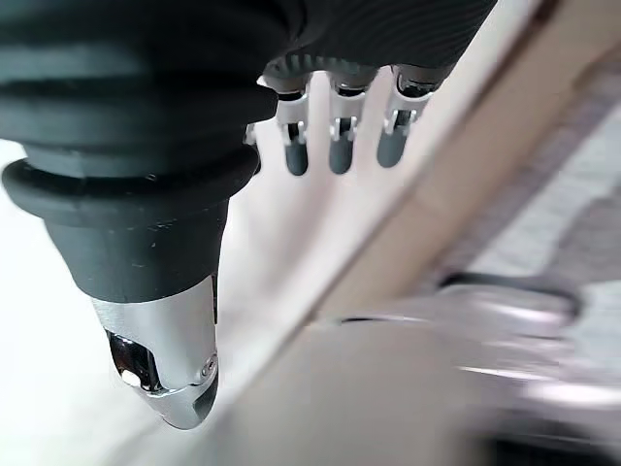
Pixel (x=609, y=162) has a depth from the camera of 46 cm.
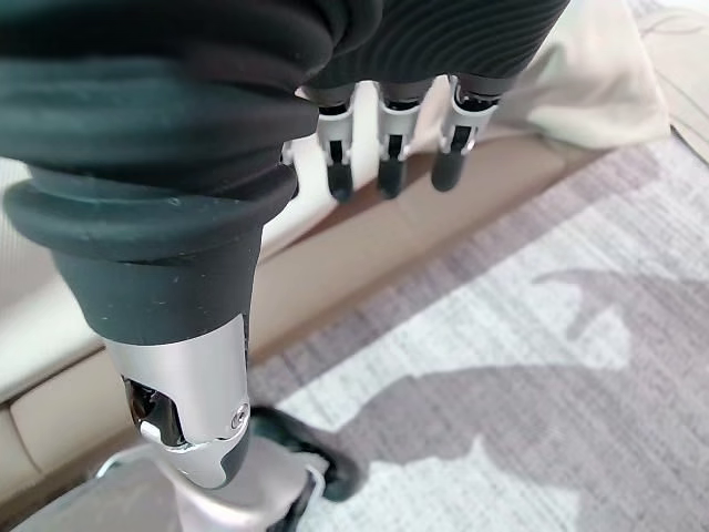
Pixel (x=130, y=513) has a depth from the camera of 17 cm.
